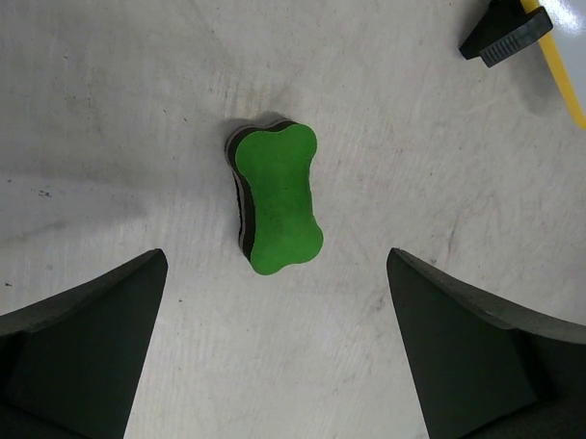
How far forward, along the gripper's axis, is the eraser from the tips of the jaws (mm)? Tell me briefly. Along the gripper's pointing direction, the eraser lies ahead of the fingertips by 34 millimetres.
